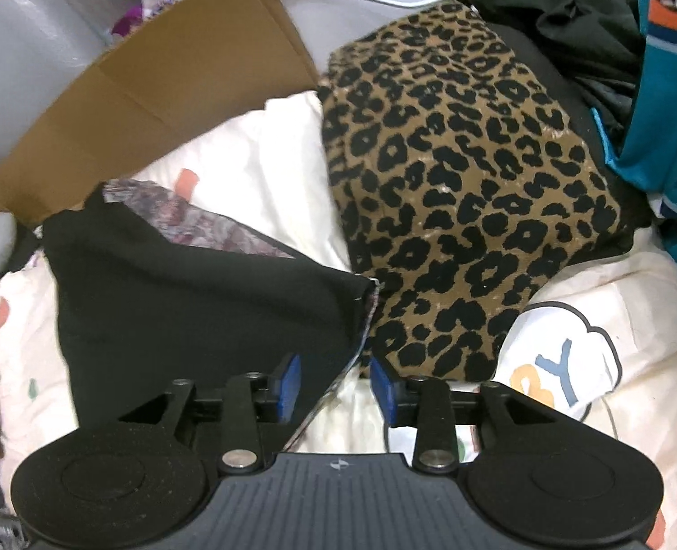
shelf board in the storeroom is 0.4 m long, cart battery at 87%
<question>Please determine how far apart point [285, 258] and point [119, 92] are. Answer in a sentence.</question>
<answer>Measured in 3D, the distance from point [285, 258] to point [119, 92] is 396 millimetres.</answer>
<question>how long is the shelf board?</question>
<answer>0.4 m</answer>
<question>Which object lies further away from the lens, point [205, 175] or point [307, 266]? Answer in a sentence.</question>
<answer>Looking at point [205, 175] and point [307, 266], the one further back is point [205, 175].</answer>
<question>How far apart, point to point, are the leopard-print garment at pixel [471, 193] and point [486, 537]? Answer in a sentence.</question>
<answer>Between the leopard-print garment at pixel [471, 193] and point [486, 537], the distance is 201 millimetres.</answer>
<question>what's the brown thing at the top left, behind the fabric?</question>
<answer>cardboard box</answer>
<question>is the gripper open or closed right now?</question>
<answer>open</answer>
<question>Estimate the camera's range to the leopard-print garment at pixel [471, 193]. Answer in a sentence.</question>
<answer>From the viewpoint of this photo, the leopard-print garment at pixel [471, 193] is 202 millimetres away.</answer>
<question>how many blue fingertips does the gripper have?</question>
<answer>two</answer>
